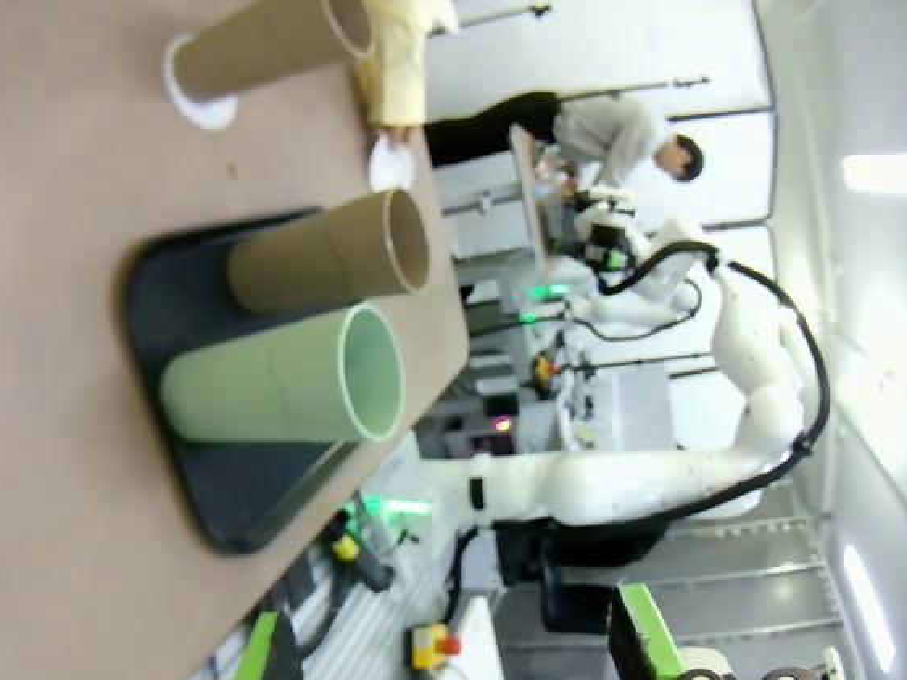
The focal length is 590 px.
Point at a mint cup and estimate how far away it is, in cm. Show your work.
Position in the image: (284, 397)
Edges: (279, 328), (284, 442)
Size in pixels = √((284 - 279)² + (442 - 328)²) = 114 px
Real size ≈ 7.2 cm
Depth = focal length × real size / size in pixels = 590 × 7.2 / 114 = 37.3 cm
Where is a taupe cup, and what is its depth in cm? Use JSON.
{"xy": [326, 260], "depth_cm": 43.1}
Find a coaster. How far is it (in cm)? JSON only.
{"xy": [215, 115], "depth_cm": 47.1}
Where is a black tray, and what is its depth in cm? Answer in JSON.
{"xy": [179, 308], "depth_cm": 42.6}
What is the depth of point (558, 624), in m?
2.875
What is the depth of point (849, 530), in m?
3.061
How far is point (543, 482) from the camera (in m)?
0.912
